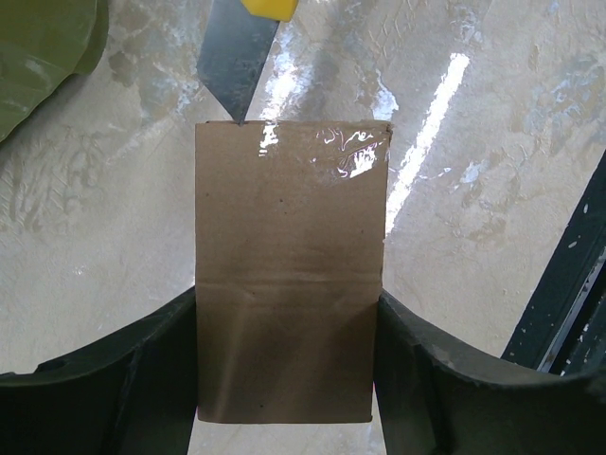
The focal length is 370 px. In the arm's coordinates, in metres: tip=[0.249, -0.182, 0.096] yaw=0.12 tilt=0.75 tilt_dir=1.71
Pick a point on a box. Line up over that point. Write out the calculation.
Box: pixel (289, 246)
Where the gripper would land: (288, 291)
Error right in the image: about 0.002 m
Error up in the image: about 0.022 m
Image right, in the arm's axes = (cos(yaw), sin(yaw)) = (cos(0.12), sin(0.12)) = (0.993, 0.120)
Image up, in the arm's axes = (-sin(yaw), cos(yaw)) = (-0.120, 0.993)
Move = error right * image right + error up * image up = 0.002 * (0.993, 0.120) + 0.022 * (-0.120, 0.993) = (-0.001, 0.022) m
Target = tip + move = (0.249, -0.182) + (-0.001, 0.022) = (0.248, -0.160) m
Distance to move = sqrt((-0.001)^2 + 0.022^2) = 0.022 m
Lined up to begin with (within 0.02 m)? 0.022 >= 0.02, so no
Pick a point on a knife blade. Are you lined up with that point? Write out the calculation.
Knife blade: pixel (233, 66)
Where the gripper would land: (288, 291)
Error right in the image: about -0.013 m
Error up in the image: about 0.074 m
Image right, in the arm's axes = (cos(yaw), sin(yaw)) = (cos(0.12), sin(0.12)) = (0.993, 0.120)
Image up, in the arm's axes = (-sin(yaw), cos(yaw)) = (-0.120, 0.993)
Move = error right * image right + error up * image up = -0.013 * (0.993, 0.120) + 0.074 * (-0.120, 0.993) = (-0.022, 0.072) m
Target = tip + move = (0.249, -0.182) + (-0.022, 0.072) = (0.227, -0.110) m
Distance to move = sqrt((-0.022)^2 + 0.072^2) = 0.075 m
Lined up (within 0.02 m)? 0.075 >= 0.02, so no
